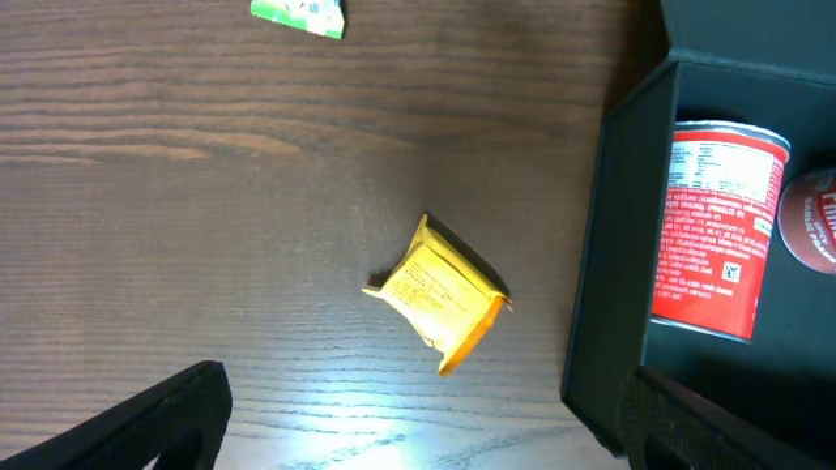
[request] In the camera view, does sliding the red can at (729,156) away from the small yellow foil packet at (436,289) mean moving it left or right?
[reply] Right
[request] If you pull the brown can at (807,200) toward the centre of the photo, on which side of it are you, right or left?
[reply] Left
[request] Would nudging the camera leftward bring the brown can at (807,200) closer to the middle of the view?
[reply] No
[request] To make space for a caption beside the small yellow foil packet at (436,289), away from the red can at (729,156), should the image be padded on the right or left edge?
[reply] Left
